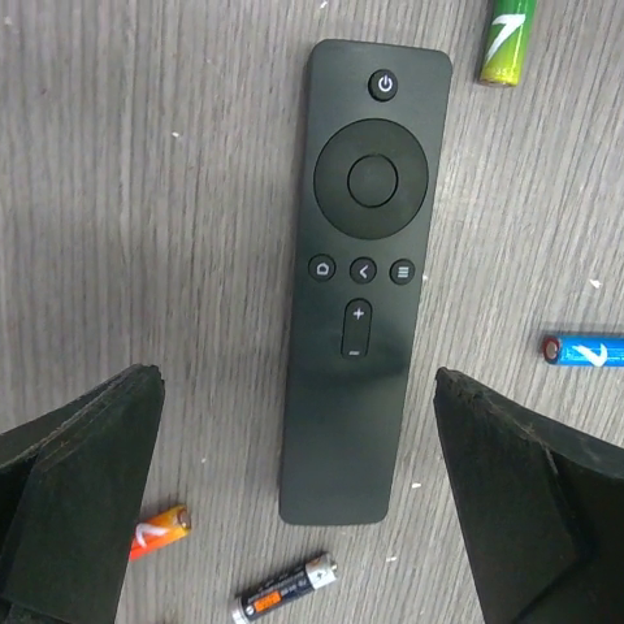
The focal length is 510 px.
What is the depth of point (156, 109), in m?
0.140
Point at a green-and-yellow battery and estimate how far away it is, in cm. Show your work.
Location: (508, 35)
Endpoints: (487, 37), (527, 45)
Size in pixels = √((527 − 487)² + (45 − 37)²) = 41 px
True size ≈ 1.1 cm
Depth = focal length × true size / size in pixels = 510 × 1.1 / 41 = 13.7 cm
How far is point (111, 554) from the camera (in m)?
0.109
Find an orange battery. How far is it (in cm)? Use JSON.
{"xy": [170, 525], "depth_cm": 17.3}
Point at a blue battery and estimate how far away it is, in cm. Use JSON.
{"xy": [563, 350], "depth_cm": 16.6}
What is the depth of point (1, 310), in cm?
15.3
